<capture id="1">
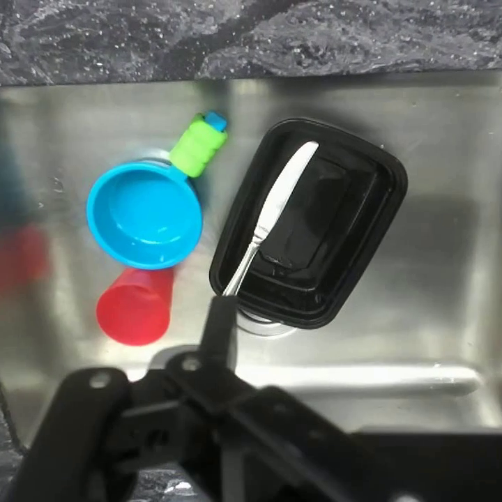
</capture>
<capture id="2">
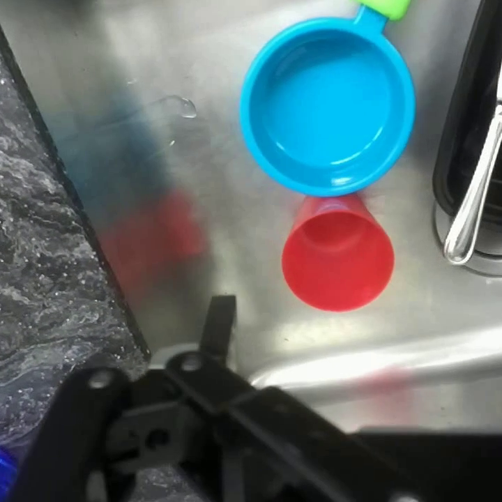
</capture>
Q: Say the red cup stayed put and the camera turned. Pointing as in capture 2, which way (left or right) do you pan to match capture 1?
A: Right
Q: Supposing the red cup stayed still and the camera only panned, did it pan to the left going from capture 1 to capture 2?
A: Yes
